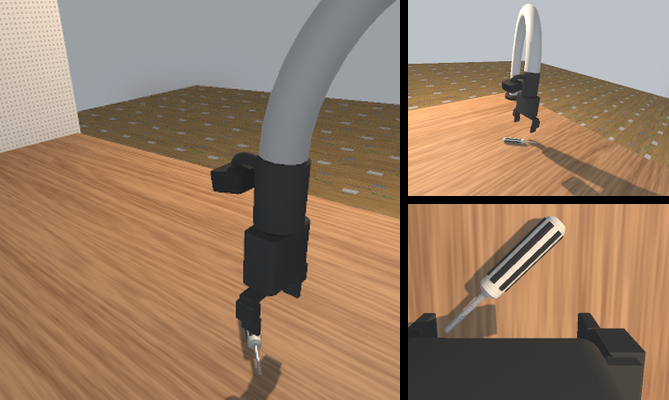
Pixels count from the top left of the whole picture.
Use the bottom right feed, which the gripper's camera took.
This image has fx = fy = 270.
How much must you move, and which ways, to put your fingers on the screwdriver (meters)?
right by 0.004, up by 0.030, forward by 0.039
